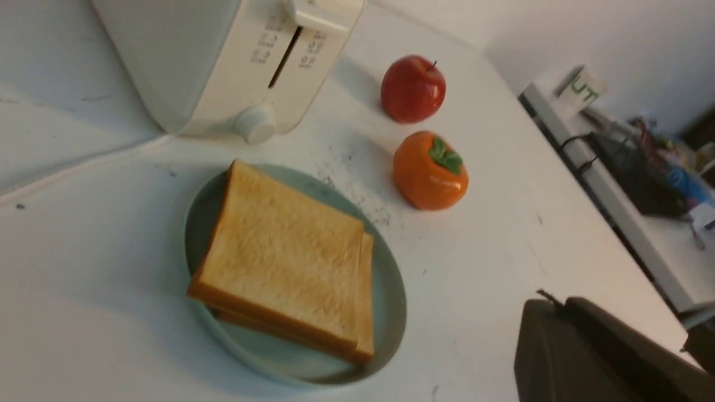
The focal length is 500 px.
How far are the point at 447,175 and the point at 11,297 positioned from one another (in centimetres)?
36.1

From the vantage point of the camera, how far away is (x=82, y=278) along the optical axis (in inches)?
10.41

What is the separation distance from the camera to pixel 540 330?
0.337 ft

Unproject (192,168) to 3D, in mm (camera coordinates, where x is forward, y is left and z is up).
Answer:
(353, 118, 27)

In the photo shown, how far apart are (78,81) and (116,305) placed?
0.164 m

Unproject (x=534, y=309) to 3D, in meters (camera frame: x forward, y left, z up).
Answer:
(0.110, -0.037, -0.022)

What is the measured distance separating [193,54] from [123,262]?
13.5 centimetres

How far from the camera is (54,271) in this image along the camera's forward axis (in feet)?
0.846

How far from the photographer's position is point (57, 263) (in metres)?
0.261

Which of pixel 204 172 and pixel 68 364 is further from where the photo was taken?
pixel 204 172

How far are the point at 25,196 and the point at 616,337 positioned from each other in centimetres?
29.0

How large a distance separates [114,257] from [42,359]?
67mm

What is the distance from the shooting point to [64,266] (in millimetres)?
262

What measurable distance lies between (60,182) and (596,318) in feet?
0.948

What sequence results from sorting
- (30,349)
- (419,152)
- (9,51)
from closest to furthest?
1. (30,349)
2. (9,51)
3. (419,152)

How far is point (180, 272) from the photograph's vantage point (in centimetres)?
30.2

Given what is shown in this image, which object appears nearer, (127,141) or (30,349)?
(30,349)

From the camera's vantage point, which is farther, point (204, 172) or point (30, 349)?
point (204, 172)

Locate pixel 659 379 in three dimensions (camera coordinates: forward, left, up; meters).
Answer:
(0.086, -0.051, -0.029)

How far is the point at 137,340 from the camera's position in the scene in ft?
0.864

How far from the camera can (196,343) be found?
0.925ft

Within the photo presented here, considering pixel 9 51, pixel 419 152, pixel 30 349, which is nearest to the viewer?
pixel 30 349

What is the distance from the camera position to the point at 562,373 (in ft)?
0.288
